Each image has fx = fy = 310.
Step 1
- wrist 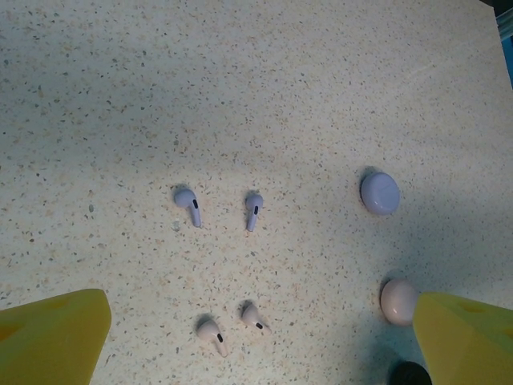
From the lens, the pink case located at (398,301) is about 324 millimeters away.
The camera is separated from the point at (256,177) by 297 millimeters.
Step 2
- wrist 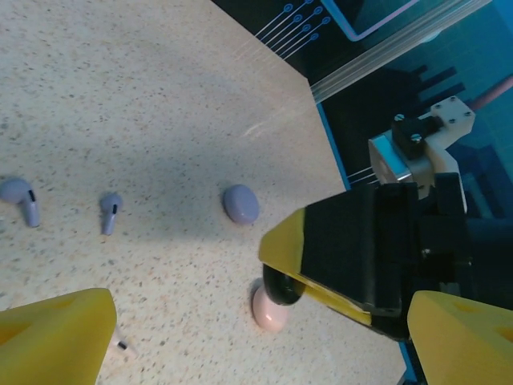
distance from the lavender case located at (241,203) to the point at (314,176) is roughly 283 millimeters
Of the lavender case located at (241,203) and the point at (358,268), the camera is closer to the point at (358,268).
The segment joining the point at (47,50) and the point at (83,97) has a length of 45 millimeters.
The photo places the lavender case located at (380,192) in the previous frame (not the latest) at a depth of 342 millimeters.
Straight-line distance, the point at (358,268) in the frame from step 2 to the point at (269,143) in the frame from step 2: 392 millimeters.
